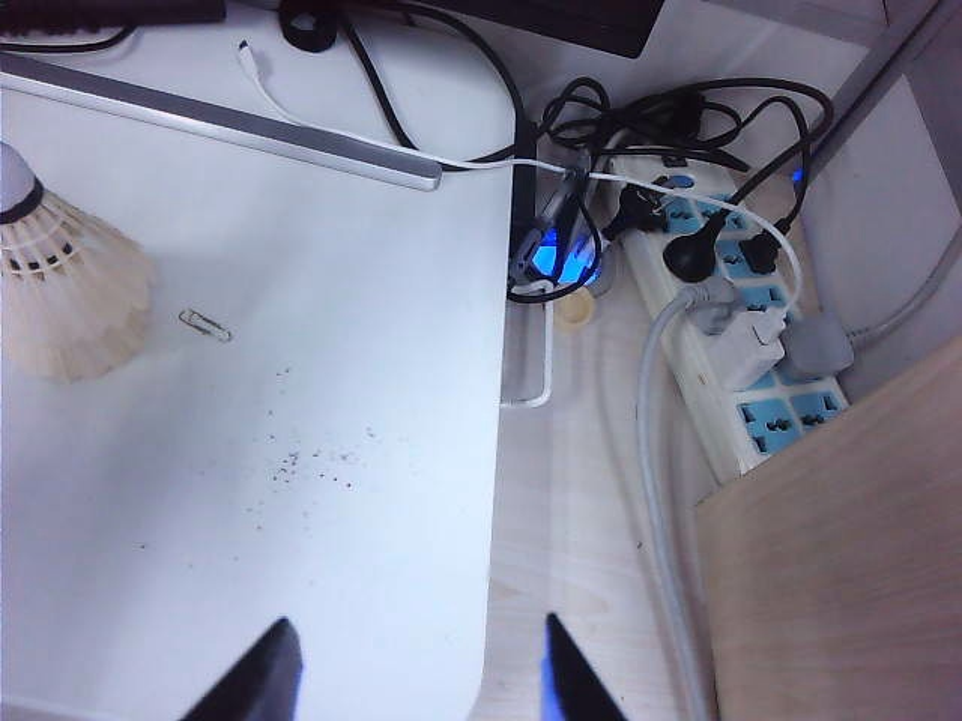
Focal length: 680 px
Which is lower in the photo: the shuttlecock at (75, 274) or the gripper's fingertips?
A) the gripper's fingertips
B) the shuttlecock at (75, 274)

A)

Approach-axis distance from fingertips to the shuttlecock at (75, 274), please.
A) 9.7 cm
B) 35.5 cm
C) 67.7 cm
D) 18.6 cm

D)

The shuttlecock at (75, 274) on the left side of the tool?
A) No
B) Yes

B)

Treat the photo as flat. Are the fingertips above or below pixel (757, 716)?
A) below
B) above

B)

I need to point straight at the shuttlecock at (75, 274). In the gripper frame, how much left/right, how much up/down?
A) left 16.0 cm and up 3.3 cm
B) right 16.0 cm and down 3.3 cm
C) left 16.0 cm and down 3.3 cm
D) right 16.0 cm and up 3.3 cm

C)

